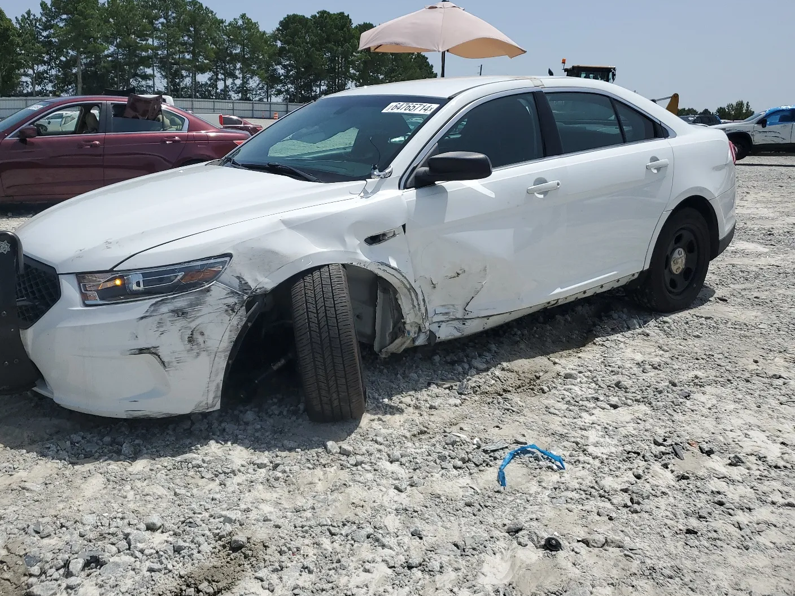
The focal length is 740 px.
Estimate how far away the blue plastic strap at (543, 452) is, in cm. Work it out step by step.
Endpoints: (497, 477), (562, 458)
True span ≈ 28.7 cm
Span in pixels = √((562 − 497)² + (477 − 458)²) = 68 px
Distance from the camera = focal length × true span / span in pixels = 740 × 28.7 / 68 = 312.3 cm
